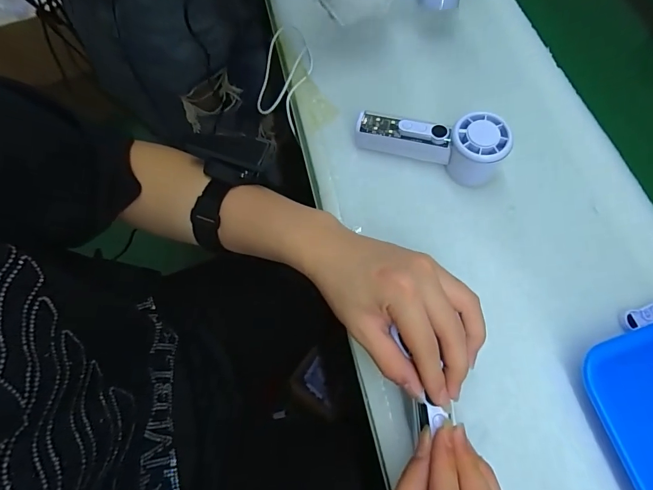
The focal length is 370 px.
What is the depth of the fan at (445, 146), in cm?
38.7
